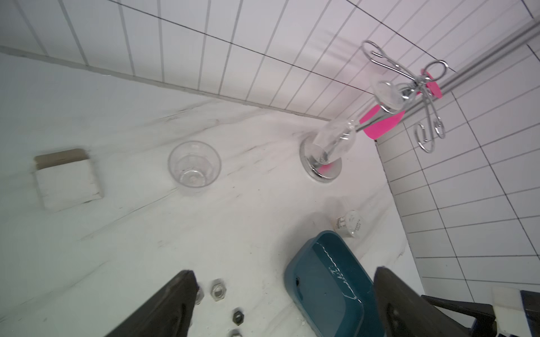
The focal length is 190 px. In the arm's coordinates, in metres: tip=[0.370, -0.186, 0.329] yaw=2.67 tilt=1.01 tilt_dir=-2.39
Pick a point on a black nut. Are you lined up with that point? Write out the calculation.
Black nut: pixel (237, 316)
Spot straight below the gripper: (194, 270)
Gap right in the image ≈ 0.085 m
Gap up in the image ≈ -0.072 m
Image right, in the arm's axes = (cos(yaw), sin(yaw)) = (cos(2.67), sin(2.67)) = (-0.891, 0.454)
Image up, in the arm's axes = (-sin(yaw), cos(yaw)) = (-0.454, -0.891)
Move = gap right × image right + gap up × image up = 0.085 × (-0.891, 0.454) + (-0.072) × (-0.454, -0.891) = (-0.043, 0.103) m
Target = tip + move = (0.370, -0.186) + (-0.043, 0.103) = (0.327, -0.083) m
Distance to move = √((-0.043)² + 0.103²) = 0.112 m
Lined up (within 0.02 m)? 0.112 ≥ 0.02, so no
